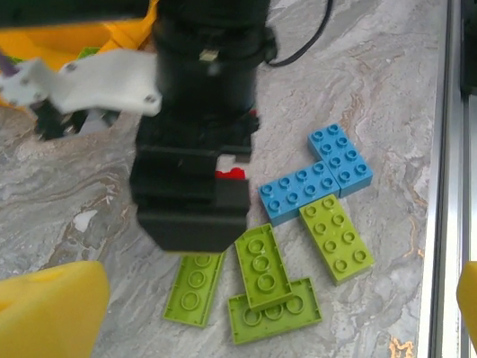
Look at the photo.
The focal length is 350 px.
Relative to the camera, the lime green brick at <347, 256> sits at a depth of 10 inches.
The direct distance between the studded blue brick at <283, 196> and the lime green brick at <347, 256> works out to 3 inches.
